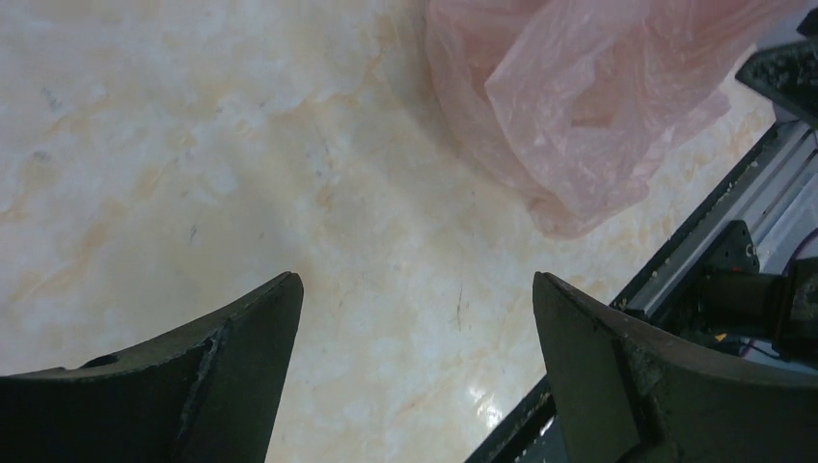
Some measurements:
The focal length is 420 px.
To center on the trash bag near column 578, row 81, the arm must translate right.
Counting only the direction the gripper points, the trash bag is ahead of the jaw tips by 0.100 meters.
